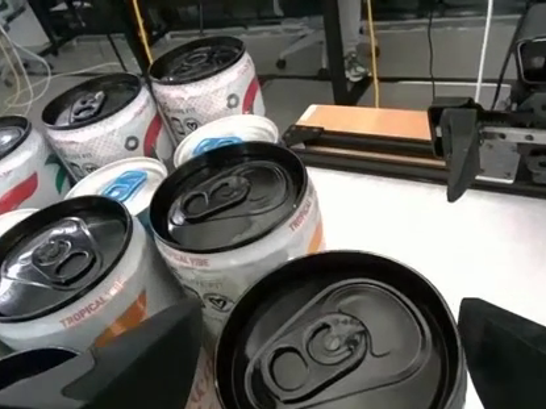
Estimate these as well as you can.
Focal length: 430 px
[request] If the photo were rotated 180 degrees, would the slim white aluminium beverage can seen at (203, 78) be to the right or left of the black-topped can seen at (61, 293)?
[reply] left
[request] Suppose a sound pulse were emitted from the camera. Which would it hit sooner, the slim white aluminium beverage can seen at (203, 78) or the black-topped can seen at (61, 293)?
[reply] the black-topped can
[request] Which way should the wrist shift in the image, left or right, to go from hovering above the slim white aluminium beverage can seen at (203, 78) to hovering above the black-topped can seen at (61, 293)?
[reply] left
